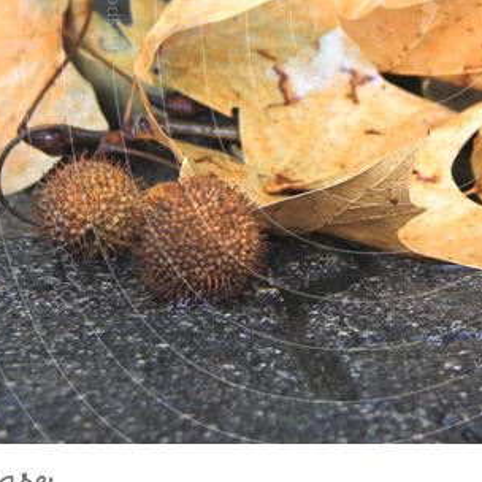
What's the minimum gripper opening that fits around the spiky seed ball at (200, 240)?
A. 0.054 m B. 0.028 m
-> B
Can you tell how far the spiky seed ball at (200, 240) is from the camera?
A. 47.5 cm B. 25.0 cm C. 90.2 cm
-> A
